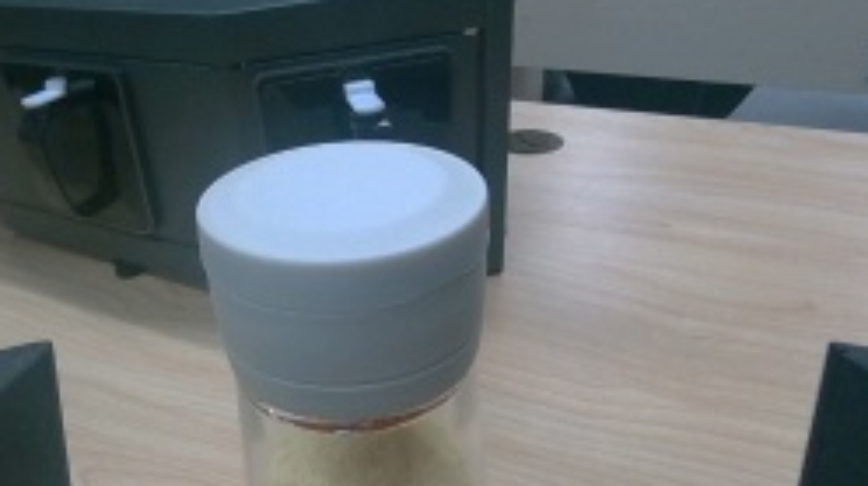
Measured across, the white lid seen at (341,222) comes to 0.060 meters.
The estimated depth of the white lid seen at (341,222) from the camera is 0.164 meters.
